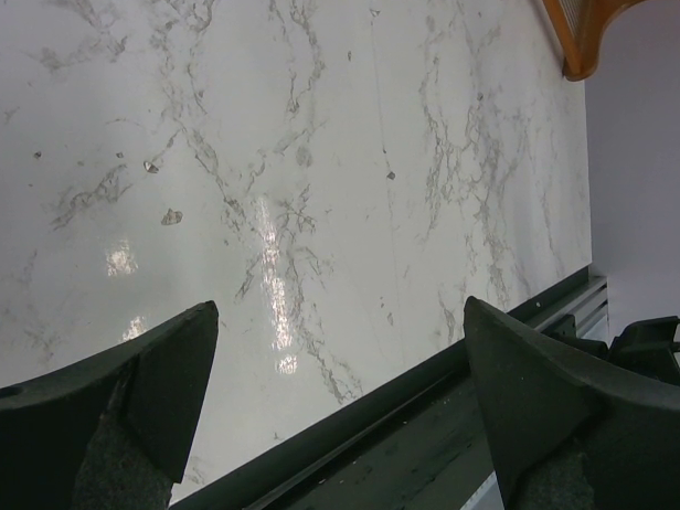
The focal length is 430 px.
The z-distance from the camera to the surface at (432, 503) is 36.0 centimetres.
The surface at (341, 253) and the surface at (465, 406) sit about 21.7 centimetres from each other.
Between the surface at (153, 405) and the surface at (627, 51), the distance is 83.9 centimetres.
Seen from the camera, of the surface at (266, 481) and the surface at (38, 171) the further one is the surface at (266, 481).
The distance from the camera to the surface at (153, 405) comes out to 10.0 centimetres.
